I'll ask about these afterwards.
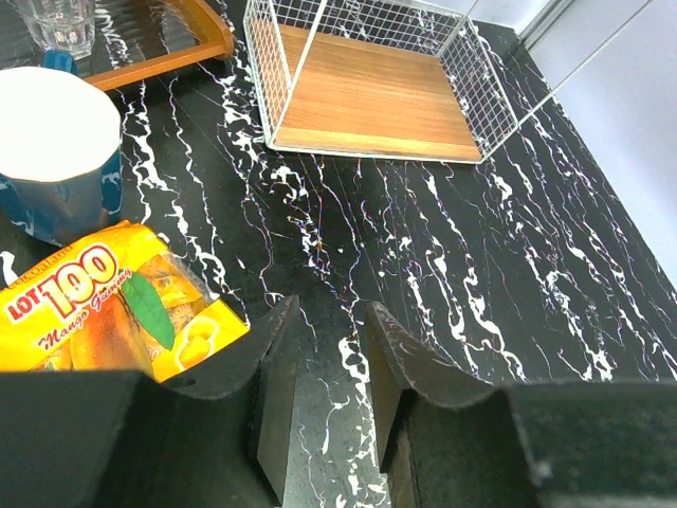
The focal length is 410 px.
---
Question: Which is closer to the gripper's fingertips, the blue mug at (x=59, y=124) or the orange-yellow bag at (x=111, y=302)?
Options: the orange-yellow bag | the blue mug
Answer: the orange-yellow bag

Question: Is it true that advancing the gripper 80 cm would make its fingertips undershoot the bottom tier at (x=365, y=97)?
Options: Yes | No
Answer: No

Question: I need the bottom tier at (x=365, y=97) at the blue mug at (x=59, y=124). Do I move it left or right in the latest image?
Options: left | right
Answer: left

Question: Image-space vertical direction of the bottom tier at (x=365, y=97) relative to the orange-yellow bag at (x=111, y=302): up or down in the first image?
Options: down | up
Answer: up

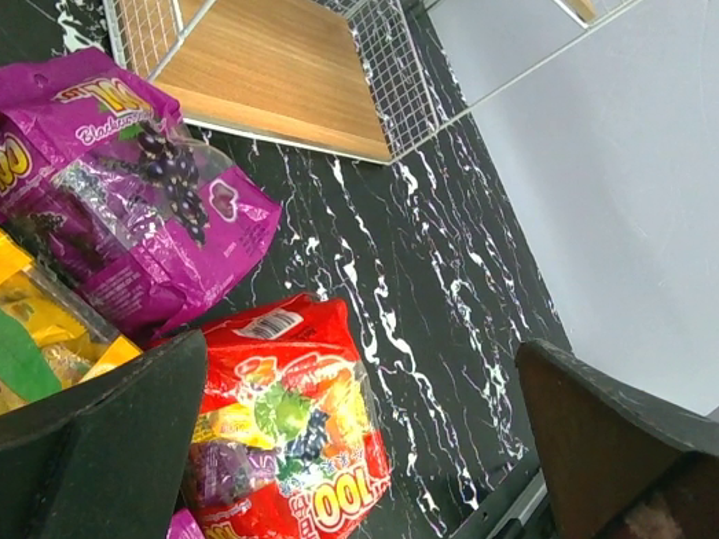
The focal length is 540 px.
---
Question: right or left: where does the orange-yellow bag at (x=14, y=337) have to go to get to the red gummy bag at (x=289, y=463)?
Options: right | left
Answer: right

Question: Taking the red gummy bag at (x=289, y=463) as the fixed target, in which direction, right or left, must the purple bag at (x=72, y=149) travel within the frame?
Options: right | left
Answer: right

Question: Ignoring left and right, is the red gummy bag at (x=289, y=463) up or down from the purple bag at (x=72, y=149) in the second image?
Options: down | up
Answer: down

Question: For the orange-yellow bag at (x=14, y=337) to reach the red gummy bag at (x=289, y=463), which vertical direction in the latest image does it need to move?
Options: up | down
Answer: down

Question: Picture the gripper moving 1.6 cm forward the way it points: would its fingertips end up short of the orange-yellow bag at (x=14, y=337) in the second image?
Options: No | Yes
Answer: Yes

